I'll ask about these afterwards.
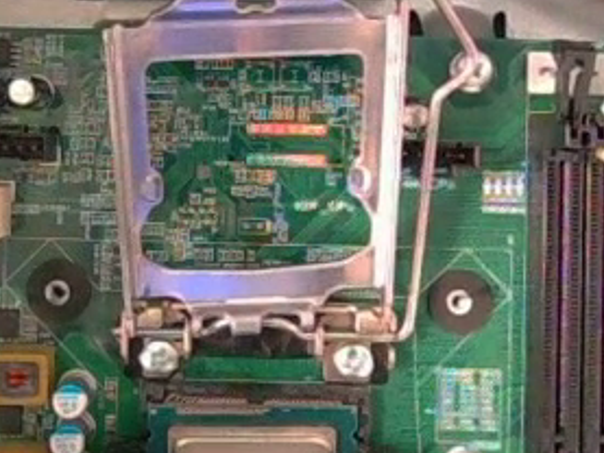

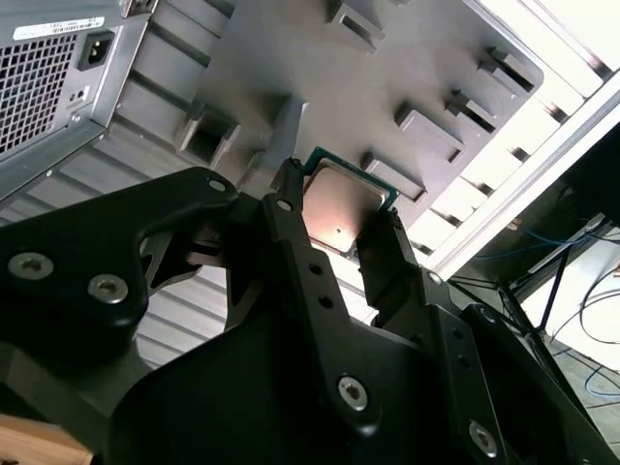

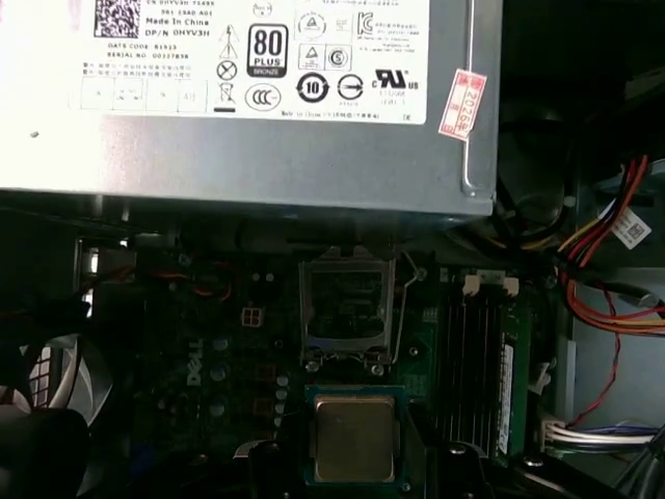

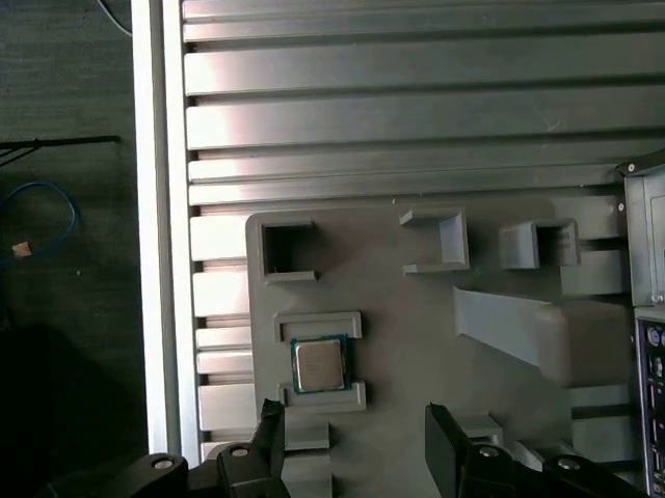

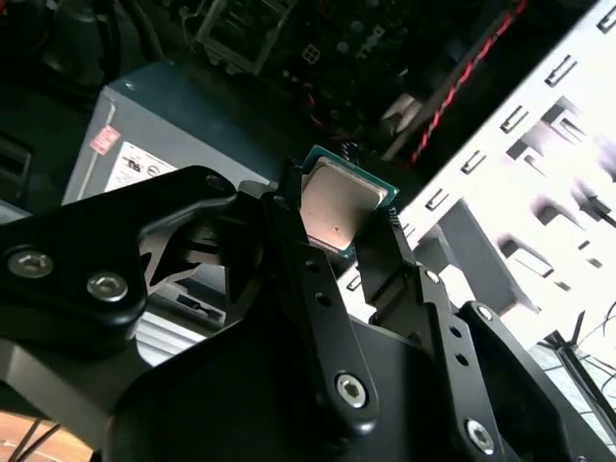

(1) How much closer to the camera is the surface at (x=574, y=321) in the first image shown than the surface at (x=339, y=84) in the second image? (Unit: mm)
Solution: 121
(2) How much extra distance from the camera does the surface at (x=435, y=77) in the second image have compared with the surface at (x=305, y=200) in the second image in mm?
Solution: 139
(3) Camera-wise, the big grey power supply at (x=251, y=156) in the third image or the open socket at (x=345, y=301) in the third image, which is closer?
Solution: big grey power supply
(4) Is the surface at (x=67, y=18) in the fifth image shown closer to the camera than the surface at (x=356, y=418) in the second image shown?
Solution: No
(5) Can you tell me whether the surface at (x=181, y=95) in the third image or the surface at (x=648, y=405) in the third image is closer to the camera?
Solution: surface at (x=181, y=95) in the third image
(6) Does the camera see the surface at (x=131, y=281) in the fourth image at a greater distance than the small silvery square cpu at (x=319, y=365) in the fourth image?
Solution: Yes
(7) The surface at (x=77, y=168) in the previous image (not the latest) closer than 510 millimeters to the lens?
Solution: No
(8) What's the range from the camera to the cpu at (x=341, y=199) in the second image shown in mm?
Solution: 148
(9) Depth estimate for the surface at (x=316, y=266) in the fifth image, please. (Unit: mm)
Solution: 90
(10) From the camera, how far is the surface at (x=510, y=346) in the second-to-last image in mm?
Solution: 206
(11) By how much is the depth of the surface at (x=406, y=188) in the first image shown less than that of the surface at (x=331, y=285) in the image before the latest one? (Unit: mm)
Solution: 119
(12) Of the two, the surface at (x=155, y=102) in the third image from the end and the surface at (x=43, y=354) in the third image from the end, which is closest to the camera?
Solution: surface at (x=155, y=102) in the third image from the end
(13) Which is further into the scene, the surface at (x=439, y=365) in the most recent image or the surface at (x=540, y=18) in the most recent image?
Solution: surface at (x=540, y=18) in the most recent image
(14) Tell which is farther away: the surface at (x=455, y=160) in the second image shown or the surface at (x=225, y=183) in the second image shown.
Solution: surface at (x=455, y=160) in the second image shown
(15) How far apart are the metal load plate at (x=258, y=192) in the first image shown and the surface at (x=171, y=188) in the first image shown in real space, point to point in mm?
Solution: 16
